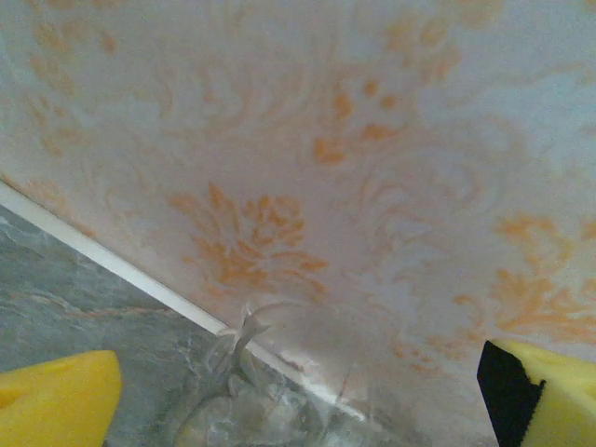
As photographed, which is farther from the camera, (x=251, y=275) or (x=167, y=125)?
(x=251, y=275)

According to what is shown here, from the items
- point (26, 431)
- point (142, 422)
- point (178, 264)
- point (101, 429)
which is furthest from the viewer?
point (178, 264)

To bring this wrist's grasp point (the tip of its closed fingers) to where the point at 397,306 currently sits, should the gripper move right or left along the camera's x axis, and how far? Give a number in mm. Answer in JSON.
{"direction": "right", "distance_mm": 30}

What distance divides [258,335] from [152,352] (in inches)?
1.49

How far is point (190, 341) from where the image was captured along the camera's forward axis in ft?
0.423

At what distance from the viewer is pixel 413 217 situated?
0.087m

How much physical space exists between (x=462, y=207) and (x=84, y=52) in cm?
9.7

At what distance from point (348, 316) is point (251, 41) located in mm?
87

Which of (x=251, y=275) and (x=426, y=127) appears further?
(x=251, y=275)

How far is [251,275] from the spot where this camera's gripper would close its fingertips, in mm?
38

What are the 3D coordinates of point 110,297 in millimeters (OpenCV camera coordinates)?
(-62, 25, 124)

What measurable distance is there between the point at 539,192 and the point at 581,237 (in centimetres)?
1.5

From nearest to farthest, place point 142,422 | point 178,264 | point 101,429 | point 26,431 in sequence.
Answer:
point 26,431, point 101,429, point 142,422, point 178,264

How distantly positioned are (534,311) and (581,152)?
0.046 metres

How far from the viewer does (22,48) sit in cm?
9.5

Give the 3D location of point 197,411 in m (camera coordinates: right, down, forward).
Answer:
(-0.031, 0.061, 0.119)

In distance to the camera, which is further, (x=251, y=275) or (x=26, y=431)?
(x=251, y=275)

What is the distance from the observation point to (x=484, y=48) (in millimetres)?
60

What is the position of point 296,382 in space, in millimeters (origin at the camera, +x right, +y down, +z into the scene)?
(1, 60, 140)

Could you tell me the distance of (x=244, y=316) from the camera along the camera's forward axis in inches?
5.34

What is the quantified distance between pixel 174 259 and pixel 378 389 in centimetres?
9.2

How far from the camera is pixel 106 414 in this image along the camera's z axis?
91 millimetres

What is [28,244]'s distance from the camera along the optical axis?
0.120 metres

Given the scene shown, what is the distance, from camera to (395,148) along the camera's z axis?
0.255 feet

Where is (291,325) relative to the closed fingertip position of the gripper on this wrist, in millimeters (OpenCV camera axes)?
(-2, 2, 39)

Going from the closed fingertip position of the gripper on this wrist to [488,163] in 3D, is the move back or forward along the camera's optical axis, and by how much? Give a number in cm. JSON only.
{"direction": "back", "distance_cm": 2.1}

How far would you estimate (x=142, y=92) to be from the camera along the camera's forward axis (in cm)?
9.1
